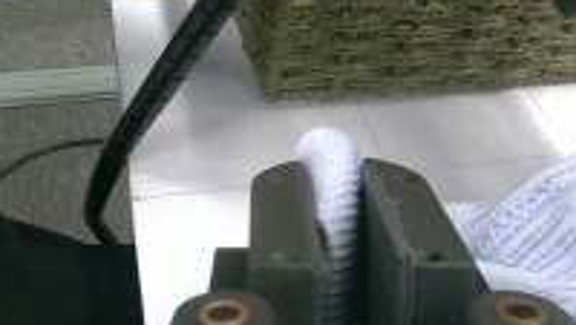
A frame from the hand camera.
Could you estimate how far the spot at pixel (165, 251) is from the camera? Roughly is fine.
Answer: About 0.23 metres.
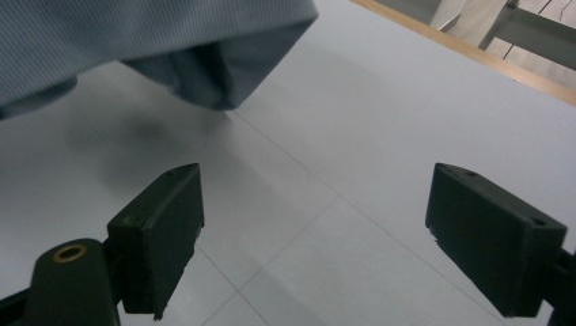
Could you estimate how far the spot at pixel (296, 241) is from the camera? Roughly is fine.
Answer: About 0.18 metres.
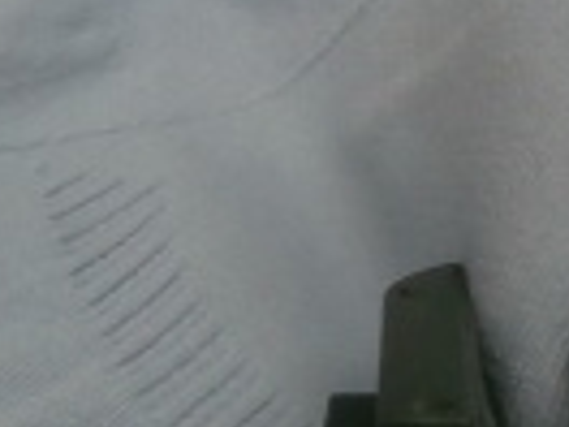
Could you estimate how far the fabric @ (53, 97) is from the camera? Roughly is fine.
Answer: About 0.20 metres.
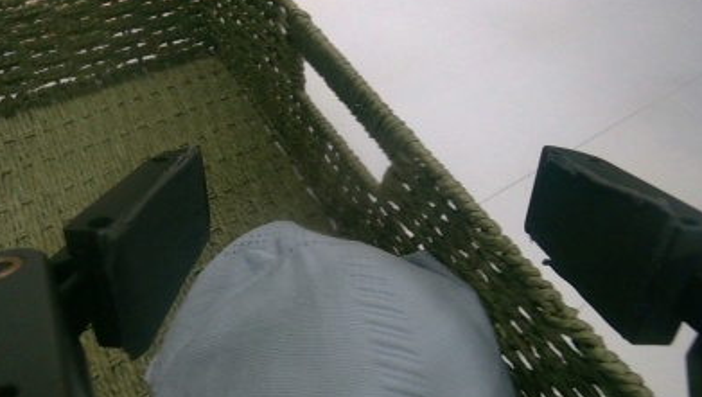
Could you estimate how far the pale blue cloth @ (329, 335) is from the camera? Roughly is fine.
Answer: About 0.13 metres.
